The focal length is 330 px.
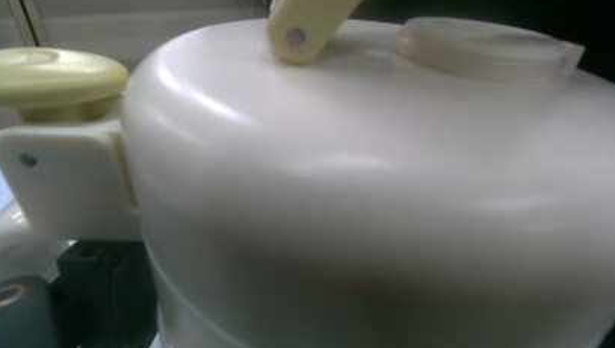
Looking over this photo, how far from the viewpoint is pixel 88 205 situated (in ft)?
0.197

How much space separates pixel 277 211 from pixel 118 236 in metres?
0.038

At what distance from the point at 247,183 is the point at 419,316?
0.100 ft

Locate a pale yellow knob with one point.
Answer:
(52,76)

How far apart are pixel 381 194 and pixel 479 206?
0.013m

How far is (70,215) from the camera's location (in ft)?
0.202

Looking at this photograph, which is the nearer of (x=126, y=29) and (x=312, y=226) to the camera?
(x=312, y=226)

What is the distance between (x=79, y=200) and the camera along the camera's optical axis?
0.060 m

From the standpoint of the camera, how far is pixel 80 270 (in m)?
0.061

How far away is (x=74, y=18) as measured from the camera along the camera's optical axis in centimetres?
107.5

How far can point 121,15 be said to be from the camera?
3.743 feet

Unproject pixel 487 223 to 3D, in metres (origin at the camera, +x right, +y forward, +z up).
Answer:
(0.024, 0.043, -0.007)

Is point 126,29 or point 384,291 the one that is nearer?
point 384,291

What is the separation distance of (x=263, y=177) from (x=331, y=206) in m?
0.010

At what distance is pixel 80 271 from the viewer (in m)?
0.061

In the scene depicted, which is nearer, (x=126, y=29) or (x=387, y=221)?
(x=387, y=221)

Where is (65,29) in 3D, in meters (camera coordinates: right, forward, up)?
(-0.799, 1.071, 0.477)

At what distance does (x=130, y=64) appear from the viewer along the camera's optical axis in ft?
4.020
